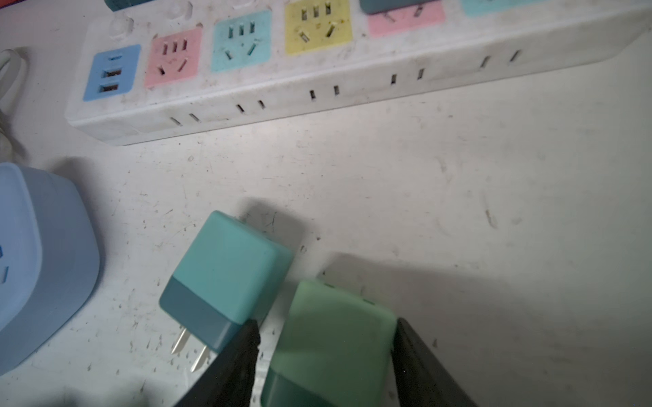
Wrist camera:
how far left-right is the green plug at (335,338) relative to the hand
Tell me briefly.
It's 0.5 cm right.
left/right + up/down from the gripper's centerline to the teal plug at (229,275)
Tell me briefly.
Approximately 3.9 cm left and 1.8 cm up.
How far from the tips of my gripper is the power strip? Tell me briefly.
Roughly 10.8 cm.
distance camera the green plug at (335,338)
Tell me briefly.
I'd say 8.3 cm.
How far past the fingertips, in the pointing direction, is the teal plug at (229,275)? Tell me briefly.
Still 1.1 cm.
